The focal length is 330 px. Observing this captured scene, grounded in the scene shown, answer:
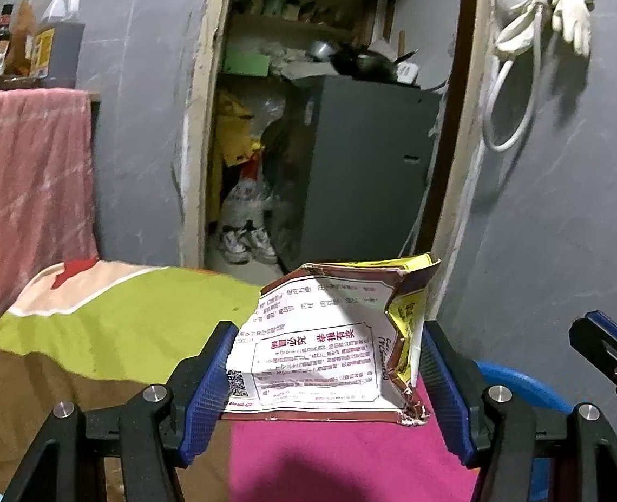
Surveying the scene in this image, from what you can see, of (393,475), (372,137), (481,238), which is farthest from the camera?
(372,137)

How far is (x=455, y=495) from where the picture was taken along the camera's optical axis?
0.556 feet

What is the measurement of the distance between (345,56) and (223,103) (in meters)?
0.631

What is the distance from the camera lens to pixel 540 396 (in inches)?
15.00

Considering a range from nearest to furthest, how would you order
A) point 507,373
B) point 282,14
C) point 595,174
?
point 507,373
point 595,174
point 282,14

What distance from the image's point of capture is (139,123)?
24.08 inches

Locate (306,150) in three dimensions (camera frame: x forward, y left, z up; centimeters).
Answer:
(115.6, 0.9, 36.1)

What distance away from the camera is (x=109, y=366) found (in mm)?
246

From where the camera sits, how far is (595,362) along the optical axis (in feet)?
0.374

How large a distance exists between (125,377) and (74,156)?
1.471ft

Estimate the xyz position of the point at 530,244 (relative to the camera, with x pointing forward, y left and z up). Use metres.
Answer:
(0.744, -0.589, 0.014)

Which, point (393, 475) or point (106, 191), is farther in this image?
point (106, 191)

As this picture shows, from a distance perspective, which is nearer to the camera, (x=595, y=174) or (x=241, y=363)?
(x=241, y=363)

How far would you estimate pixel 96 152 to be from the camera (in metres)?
0.604

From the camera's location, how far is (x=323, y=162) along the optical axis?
1.109 metres

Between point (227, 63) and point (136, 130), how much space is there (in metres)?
1.200

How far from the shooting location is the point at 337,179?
1149mm

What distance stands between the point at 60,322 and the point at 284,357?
30.4cm

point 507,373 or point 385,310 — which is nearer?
point 385,310

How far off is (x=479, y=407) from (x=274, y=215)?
62.14 inches

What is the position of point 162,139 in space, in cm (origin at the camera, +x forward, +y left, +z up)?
(64.4, 31.9, 23.7)

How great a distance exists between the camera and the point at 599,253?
52.5 centimetres

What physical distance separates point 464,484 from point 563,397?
680mm
